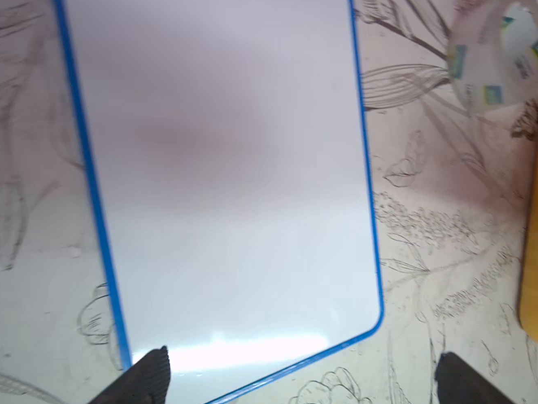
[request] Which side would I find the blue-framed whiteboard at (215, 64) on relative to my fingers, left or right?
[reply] left
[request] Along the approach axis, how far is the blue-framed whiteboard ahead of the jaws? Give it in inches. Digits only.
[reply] 6.2
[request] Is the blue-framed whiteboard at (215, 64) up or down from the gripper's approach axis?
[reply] up
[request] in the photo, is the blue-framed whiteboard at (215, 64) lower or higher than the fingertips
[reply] higher
